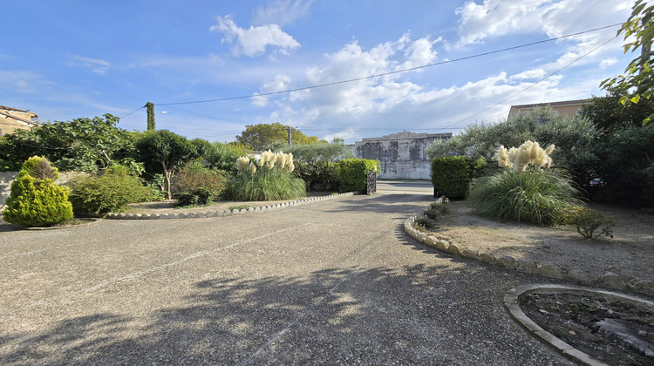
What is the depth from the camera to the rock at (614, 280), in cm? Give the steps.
Edges: (602, 276), (626, 286)
Real span across the view ≈ 27.0 cm
Span in pixels = √((626 - 602)² + (286 - 276)²) = 26 px
Focal length ≈ 250 px
Depth = focal length × real span / span in pixels = 250 × 27.0 / 26 = 259.6 cm
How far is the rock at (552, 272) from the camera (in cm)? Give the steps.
Edges: (539, 269), (562, 272)
Real span across the view ≈ 26.1 cm
Span in pixels = √((562 - 539)² + (272 - 269)²) = 23 px
Depth = focal length × real span / span in pixels = 250 × 26.1 / 23 = 283.7 cm
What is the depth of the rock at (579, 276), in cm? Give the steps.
Edges: (567, 272), (590, 279)
Real span across the view ≈ 27.3 cm
Span in pixels = √((590 - 567)² + (279 - 272)²) = 24 px
Depth = focal length × real span / span in pixels = 250 × 27.3 / 24 = 284.4 cm
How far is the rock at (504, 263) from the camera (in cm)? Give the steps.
Edges: (496, 259), (515, 266)
Real span across the view ≈ 25.1 cm
Span in pixels = √((515 - 496)² + (266 - 259)²) = 20 px
Depth = focal length × real span / span in pixels = 250 × 25.1 / 20 = 313.8 cm
